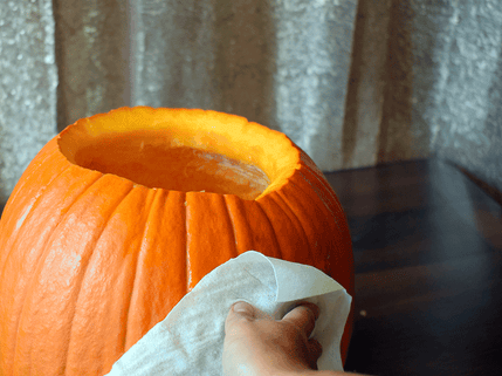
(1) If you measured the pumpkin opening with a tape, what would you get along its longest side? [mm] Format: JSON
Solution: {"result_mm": 216}
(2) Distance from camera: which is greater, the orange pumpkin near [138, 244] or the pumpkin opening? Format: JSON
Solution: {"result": "pumpkin opening"}
